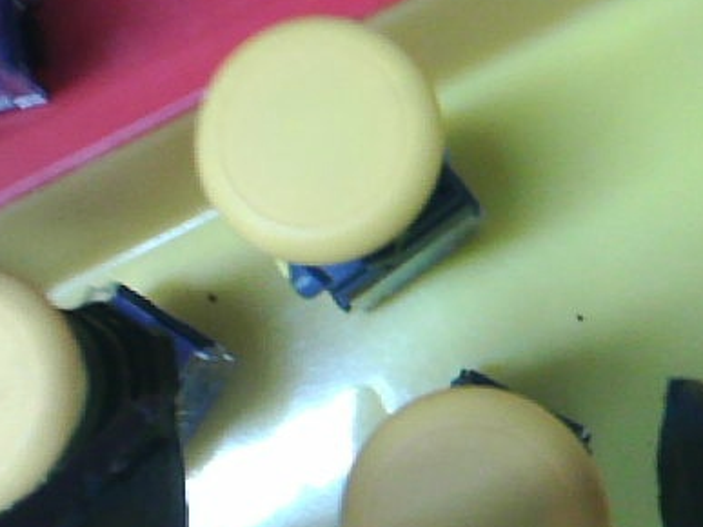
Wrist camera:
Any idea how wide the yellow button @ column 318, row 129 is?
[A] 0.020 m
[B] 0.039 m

[B] 0.039 m

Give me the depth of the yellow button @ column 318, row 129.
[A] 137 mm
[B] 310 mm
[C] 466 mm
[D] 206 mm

[A] 137 mm

